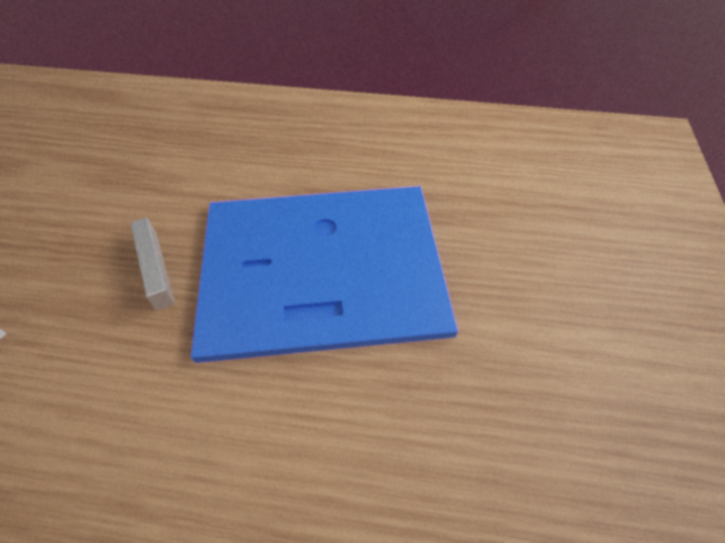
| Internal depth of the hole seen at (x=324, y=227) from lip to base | 0.3 cm |
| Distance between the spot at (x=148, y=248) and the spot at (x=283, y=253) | 8.4 cm |
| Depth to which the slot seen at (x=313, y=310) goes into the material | 0.5 cm |
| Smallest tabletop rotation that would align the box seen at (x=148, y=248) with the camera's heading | 25 deg |
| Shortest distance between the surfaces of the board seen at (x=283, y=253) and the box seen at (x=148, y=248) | 1.6 cm |
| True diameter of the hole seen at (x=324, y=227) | 1.6 cm |
